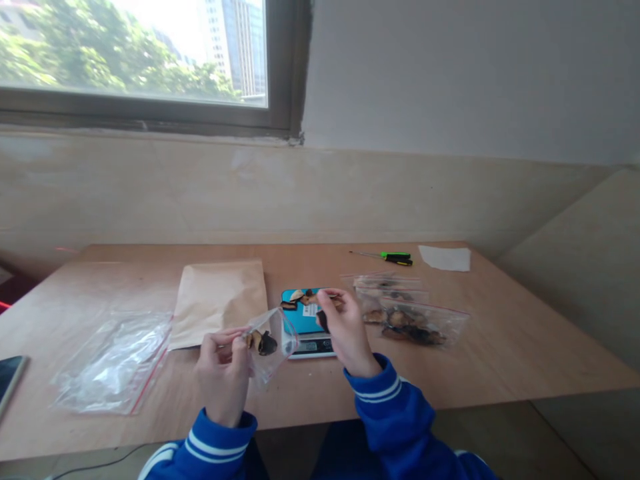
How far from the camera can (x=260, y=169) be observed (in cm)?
48.9

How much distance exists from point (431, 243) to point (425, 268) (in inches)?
6.53

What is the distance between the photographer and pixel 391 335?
44.2cm

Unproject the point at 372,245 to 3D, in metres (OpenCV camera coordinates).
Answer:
(0.175, 0.023, 0.731)

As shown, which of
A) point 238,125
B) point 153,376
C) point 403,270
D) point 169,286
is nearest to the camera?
point 153,376

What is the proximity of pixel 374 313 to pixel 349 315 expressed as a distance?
0.222 metres

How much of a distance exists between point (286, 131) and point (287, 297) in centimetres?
47.3

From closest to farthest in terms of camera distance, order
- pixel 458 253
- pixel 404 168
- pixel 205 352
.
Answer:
1. pixel 205 352
2. pixel 404 168
3. pixel 458 253

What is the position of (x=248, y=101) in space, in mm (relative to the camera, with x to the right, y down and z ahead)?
(-138, -356, 406)

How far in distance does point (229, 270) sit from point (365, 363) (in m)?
0.368

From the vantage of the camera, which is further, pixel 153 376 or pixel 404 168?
pixel 404 168

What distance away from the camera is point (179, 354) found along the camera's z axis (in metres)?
0.358

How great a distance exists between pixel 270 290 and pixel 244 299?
85mm

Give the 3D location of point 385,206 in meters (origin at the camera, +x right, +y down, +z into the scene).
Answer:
(0.190, -0.132, 0.635)

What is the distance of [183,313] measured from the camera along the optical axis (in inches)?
15.51

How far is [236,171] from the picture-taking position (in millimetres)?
487

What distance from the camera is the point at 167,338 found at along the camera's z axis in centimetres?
38.0

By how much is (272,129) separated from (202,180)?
0.221m

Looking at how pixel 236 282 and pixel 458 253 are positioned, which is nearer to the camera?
pixel 236 282

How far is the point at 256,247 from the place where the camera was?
26.45 inches

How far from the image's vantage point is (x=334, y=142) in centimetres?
48.2

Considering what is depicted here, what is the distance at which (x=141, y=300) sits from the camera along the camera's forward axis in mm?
448

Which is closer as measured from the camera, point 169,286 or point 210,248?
point 169,286
